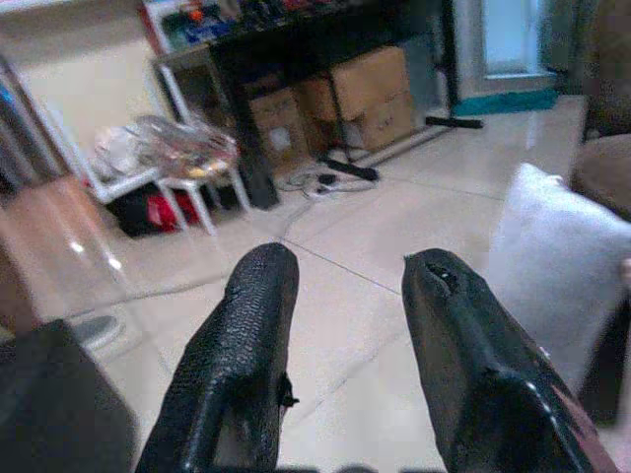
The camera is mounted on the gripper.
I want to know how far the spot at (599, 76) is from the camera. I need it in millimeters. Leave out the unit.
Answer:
719
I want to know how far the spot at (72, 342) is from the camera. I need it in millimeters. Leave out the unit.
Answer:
853
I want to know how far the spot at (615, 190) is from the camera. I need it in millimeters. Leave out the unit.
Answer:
602
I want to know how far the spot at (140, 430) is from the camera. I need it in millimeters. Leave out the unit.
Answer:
928
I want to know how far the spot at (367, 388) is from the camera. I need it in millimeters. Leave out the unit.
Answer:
856
